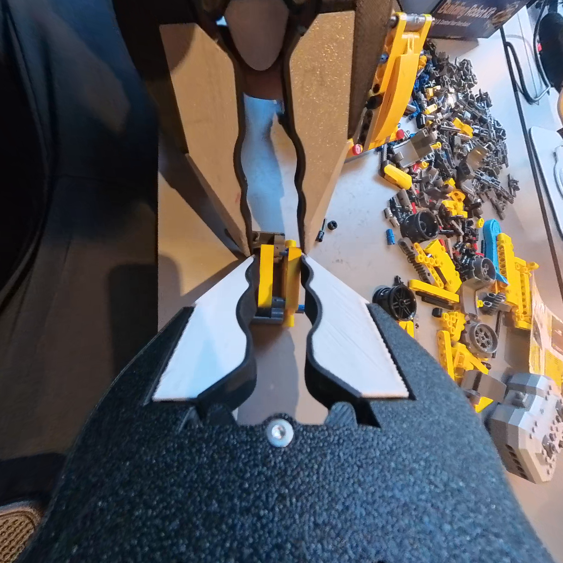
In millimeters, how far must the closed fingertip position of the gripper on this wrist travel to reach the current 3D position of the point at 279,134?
114

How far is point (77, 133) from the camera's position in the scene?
20.6 centimetres

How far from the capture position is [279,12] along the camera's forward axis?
0.094 meters

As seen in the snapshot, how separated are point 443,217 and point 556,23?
261.5 centimetres

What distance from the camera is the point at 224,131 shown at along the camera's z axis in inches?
4.02

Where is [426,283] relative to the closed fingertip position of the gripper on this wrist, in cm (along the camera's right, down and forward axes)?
(14.2, 1.6, 7.9)

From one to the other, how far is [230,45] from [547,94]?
802 millimetres

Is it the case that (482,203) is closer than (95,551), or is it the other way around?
(95,551)

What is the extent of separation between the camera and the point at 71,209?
197 mm

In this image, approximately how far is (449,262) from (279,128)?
0.710ft

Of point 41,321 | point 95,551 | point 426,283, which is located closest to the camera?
point 95,551

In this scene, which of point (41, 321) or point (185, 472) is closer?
point (185, 472)

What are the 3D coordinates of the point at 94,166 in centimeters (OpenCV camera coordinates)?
(-16.5, -10.2, 20.9)

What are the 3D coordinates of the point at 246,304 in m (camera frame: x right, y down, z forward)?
(-0.015, 0.010, 0.100)

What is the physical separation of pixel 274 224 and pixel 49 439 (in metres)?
0.230

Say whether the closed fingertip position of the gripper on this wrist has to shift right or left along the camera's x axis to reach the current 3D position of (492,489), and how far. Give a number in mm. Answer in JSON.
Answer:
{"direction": "right", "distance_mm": 42}

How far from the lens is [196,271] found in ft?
0.490

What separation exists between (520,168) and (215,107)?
0.532 meters

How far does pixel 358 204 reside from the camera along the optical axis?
0.220 m

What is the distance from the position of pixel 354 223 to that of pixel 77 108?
26.4 centimetres

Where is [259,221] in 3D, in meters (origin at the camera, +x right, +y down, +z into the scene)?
(-0.016, -0.044, 0.174)

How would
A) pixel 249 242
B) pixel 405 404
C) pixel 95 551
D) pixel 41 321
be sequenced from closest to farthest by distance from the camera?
pixel 95 551
pixel 405 404
pixel 249 242
pixel 41 321

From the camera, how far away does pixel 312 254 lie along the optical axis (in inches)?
7.45

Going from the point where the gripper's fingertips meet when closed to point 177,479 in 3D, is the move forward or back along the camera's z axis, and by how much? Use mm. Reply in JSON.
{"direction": "back", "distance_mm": 108}

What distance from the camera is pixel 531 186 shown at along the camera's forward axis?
40.2 cm

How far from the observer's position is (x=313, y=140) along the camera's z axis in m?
0.106
